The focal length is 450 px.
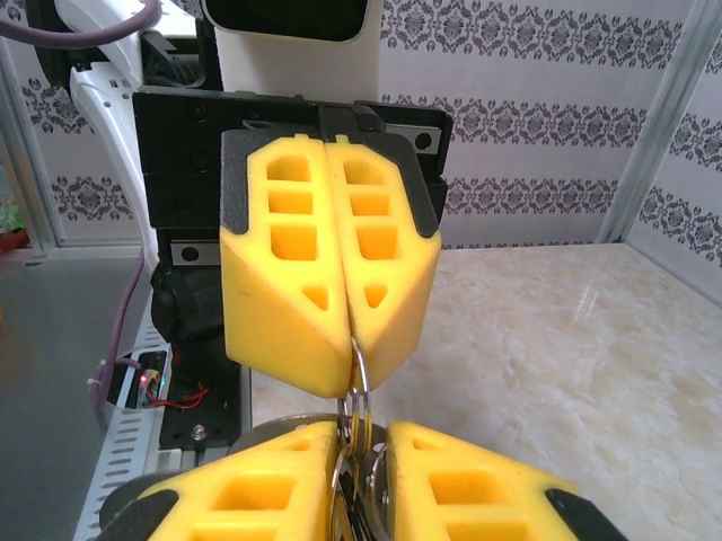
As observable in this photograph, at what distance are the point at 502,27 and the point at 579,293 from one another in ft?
1.372

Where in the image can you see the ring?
[358,373]

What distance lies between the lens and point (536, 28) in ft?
2.194

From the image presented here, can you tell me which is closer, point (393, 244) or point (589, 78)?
point (393, 244)

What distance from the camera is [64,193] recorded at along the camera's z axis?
65.0 cm

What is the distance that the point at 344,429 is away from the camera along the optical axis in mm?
88

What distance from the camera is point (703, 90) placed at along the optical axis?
732mm

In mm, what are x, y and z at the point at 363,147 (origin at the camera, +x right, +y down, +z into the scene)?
(1, -35, 120)

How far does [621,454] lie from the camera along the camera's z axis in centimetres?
43.0

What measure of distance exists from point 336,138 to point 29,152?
680 millimetres

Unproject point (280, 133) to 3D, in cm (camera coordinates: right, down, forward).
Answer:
(-2.2, -3.9, 12.0)

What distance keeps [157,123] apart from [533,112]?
0.745 meters

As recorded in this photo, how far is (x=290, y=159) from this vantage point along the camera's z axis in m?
0.112

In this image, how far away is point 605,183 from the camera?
0.852m

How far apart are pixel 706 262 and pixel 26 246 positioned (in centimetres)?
108.6

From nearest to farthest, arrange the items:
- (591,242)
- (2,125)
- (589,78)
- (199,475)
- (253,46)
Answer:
1. (199,475)
2. (253,46)
3. (2,125)
4. (589,78)
5. (591,242)

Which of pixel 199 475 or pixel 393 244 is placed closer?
pixel 199 475

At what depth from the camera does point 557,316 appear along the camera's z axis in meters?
0.623
